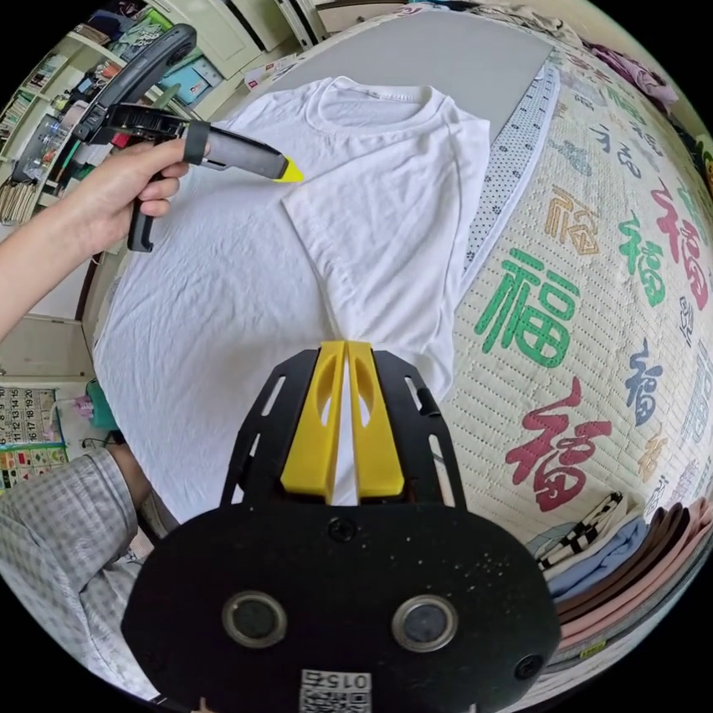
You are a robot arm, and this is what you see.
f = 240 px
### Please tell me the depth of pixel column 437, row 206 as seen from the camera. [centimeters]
About 19.9 centimetres.

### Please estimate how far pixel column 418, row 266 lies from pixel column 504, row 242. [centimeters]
About 9.8 centimetres.

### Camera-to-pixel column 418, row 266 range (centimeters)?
About 20.5 centimetres.

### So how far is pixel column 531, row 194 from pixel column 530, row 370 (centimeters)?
About 19.8 centimetres.

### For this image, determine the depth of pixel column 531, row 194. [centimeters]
About 18.5 centimetres.

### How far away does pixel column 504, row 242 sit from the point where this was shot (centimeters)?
About 19.5 centimetres.

